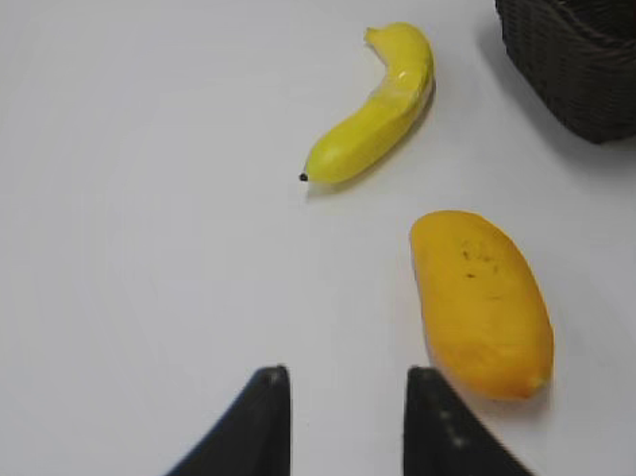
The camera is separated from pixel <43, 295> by 39.2 cm.
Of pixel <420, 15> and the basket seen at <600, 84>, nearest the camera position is the basket seen at <600, 84>.
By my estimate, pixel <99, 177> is 45.3 cm from the camera.
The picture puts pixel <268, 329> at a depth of 37.2 cm.
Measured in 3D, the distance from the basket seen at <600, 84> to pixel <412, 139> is 12.4 cm.
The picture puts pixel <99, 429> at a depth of 34.0 cm.
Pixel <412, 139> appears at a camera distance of 46.2 cm.
